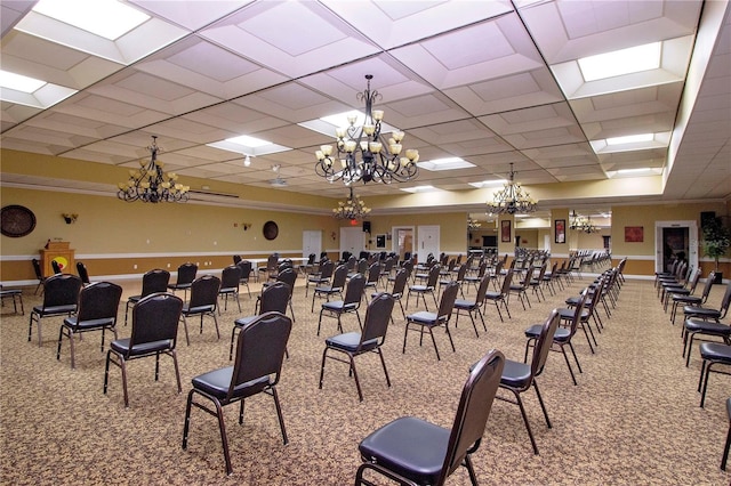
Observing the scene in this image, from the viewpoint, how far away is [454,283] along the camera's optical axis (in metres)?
4.45

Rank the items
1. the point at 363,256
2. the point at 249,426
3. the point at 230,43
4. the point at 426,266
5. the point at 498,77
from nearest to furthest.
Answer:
the point at 249,426 → the point at 230,43 → the point at 498,77 → the point at 426,266 → the point at 363,256

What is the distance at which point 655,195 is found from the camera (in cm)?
1171

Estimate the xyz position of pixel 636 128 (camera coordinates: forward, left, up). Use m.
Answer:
(6.49, -4.64, 1.96)

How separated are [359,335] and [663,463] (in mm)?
2329

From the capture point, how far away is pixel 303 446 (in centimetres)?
255

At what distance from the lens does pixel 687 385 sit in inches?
145

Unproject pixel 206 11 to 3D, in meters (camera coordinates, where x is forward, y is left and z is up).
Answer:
(3.30, 1.38, 2.01)

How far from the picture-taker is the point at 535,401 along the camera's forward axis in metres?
3.33

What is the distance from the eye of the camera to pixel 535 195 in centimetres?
1310

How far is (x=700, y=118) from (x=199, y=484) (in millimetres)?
6064

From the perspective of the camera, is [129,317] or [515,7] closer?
[515,7]

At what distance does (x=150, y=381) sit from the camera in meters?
3.62

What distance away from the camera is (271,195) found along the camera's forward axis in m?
14.4

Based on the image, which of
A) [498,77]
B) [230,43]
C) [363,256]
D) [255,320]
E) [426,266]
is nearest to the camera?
[255,320]

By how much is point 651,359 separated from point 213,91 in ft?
21.1

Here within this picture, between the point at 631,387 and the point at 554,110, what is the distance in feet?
12.9

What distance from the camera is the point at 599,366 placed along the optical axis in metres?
4.21

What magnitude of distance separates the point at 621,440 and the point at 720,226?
518 inches

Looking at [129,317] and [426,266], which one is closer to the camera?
[129,317]

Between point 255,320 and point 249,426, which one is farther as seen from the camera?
point 249,426

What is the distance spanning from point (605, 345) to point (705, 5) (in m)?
3.87

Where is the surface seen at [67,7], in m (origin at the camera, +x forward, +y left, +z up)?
(3.70, 2.90, 2.30)
